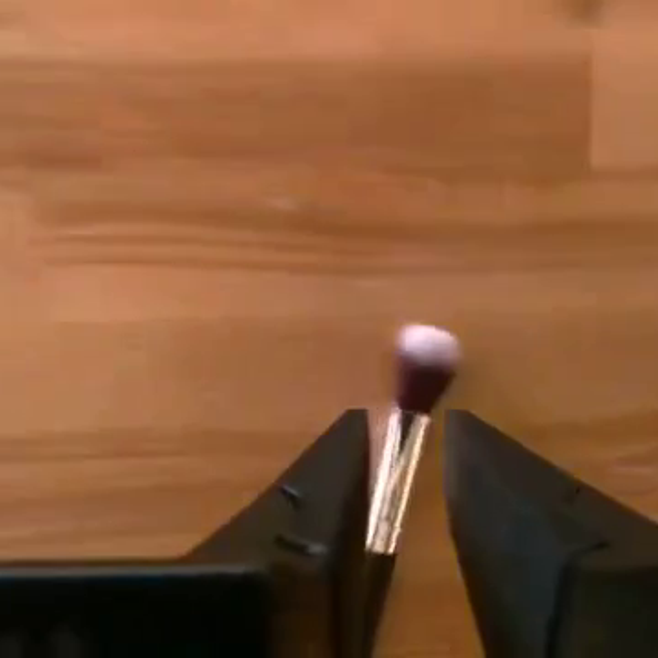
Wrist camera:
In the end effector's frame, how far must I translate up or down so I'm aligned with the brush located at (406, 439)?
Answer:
down: 4.2 cm
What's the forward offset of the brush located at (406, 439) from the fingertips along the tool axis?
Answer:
6.7 cm
